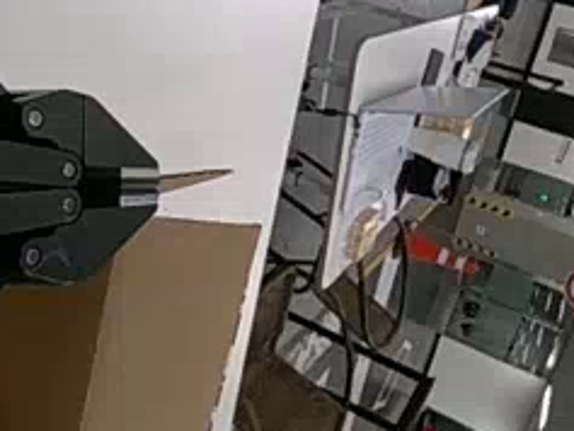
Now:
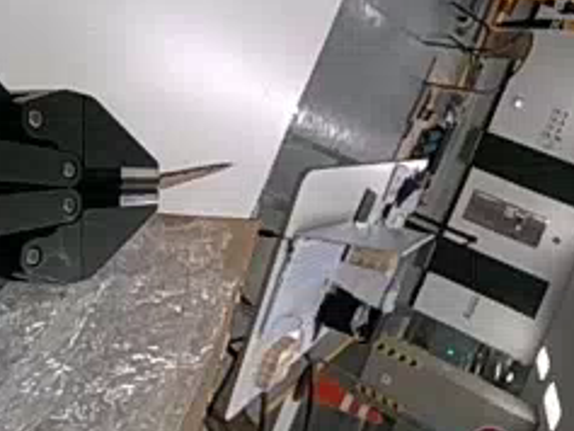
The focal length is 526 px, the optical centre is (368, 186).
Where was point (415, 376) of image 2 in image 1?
[509, 225]
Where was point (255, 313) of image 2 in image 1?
[333, 189]
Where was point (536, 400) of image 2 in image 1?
out of view
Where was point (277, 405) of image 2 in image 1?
[376, 265]
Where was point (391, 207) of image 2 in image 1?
[461, 63]
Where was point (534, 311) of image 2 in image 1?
out of view
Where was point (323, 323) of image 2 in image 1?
[404, 190]
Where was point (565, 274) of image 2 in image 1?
out of view
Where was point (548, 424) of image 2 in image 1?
out of view
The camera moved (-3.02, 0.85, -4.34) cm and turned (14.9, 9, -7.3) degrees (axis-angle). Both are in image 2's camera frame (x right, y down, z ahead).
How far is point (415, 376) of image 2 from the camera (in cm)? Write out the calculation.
Match in image 1: (509, 225)
Lens distortion: small
With the camera's turn undone = (509, 225) rotated by (-14.9, -9, 7.3) degrees = (414, 378)
Shift in y = 378 - 376 = 2 px, too small to triangulate
Estimated depth ≈ 808.2 cm
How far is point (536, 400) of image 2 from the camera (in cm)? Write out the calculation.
Match in image 1: out of view, so can't triangulate
Estimated depth ≈ 853.1 cm
